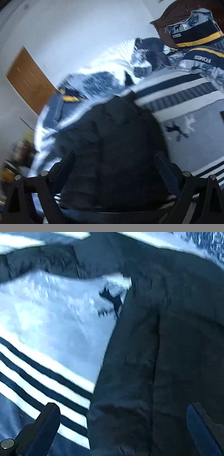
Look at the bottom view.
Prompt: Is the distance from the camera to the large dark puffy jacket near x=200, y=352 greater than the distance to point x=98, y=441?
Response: Yes.

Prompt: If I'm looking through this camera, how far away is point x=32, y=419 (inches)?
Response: Approx. 8.8 in.

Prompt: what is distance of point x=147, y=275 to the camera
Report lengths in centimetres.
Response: Approx. 40.3 cm.

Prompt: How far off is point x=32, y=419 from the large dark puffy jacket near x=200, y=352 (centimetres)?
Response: Approx. 28.4 cm.

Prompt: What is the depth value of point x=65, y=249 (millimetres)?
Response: Approx. 420 mm.

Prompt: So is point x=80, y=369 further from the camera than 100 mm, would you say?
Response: Yes.

